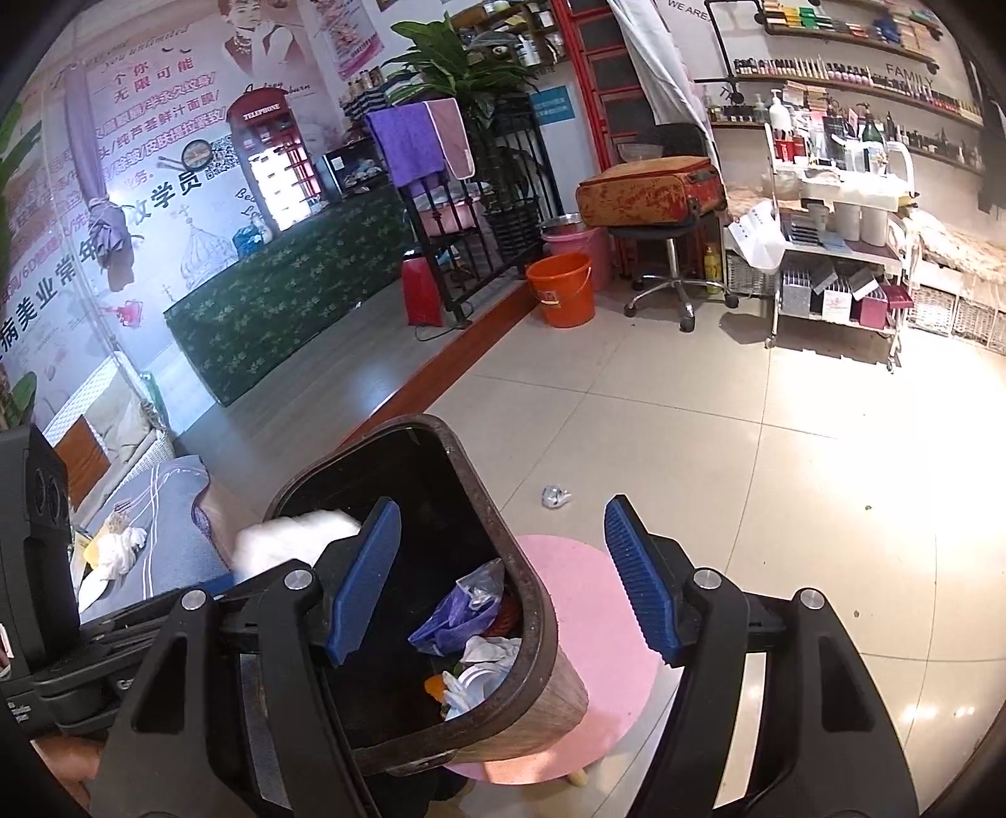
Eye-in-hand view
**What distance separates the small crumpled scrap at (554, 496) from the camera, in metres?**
about 0.952 m

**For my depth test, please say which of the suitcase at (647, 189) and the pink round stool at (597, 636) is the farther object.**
the suitcase

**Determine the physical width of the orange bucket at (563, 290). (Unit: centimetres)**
about 24.4 cm

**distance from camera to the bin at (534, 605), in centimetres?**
about 17.8 cm

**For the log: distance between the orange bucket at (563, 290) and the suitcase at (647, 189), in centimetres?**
about 54.4 cm

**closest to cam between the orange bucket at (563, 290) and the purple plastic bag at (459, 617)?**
the purple plastic bag

